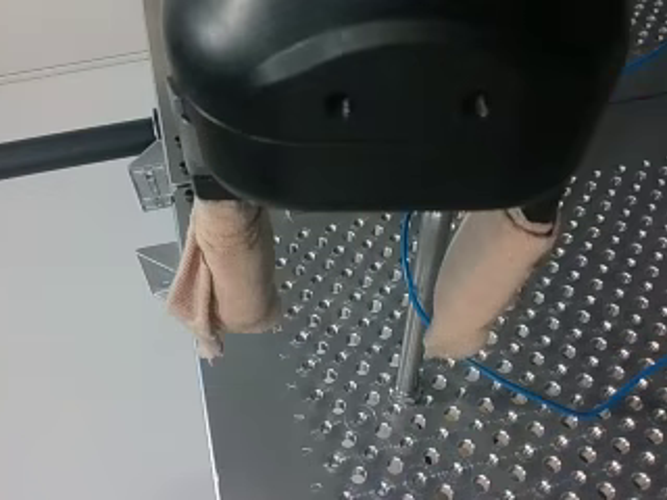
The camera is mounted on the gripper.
**Pick the farther one: the spot at (x=65, y=386) or the spot at (x=253, y=434). Reply in plain English.**
Comparing how far the spot at (x=65, y=386) and the spot at (x=253, y=434) are from the camera, the farther is the spot at (x=65, y=386).

**how far away is the spot at (x=299, y=223) from the camera in this shot
Reply in plain English.**
The depth of the spot at (x=299, y=223) is 44.3 cm.

**I'd like the distance from the camera to the spot at (x=620, y=226). Reply in plain English.**
The picture puts the spot at (x=620, y=226) at a depth of 44.0 cm.

**whats closer to the camera the spot at (x=605, y=217) or the spot at (x=570, y=340)
Reply in plain English.**
Looking at the spot at (x=605, y=217) and the spot at (x=570, y=340), the camera sits closer to the spot at (x=570, y=340).

**Where along the depth axis is the spot at (x=601, y=319), counting from the camera? Reply in plain English.**
The estimated depth of the spot at (x=601, y=319) from the camera is 39.1 cm.

**I want to know how far the spot at (x=65, y=386) is from the spot at (x=605, y=217). Reply in plain English.**
Between the spot at (x=65, y=386) and the spot at (x=605, y=217), the distance is 61.9 cm.

